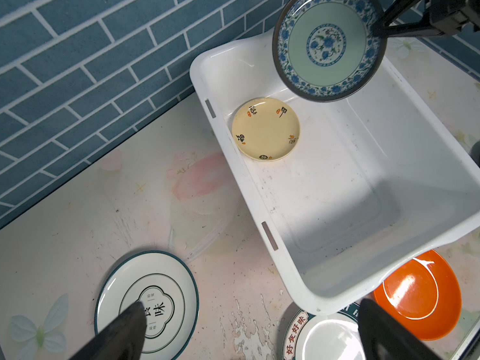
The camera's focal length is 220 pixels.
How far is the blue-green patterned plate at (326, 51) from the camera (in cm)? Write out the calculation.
True span ≈ 13.0 cm
Opposite edges: (272, 47), (370, 34)
Span in pixels = √((370 − 272)² + (47 − 34)²) = 99 px
Distance = focal length × true span / span in pixels = 220 × 13.0 / 99 = 28.9 cm
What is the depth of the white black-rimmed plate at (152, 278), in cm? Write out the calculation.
True span ≈ 17.8 cm
Opposite edges: (107, 279), (194, 328)
Span in pixels = √((194 − 107)² + (328 − 279)²) = 100 px
Distance = focal length × true span / span in pixels = 220 × 17.8 / 100 = 39.2 cm
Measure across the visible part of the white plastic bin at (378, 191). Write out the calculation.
True span ≈ 31.6 cm
Opposite edges: (243, 196), (421, 99)
Span in pixels = √((421 − 243)² + (196 − 99)²) = 203 px
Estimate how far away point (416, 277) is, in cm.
39.8
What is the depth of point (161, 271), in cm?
40.5
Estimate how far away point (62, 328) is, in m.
0.385
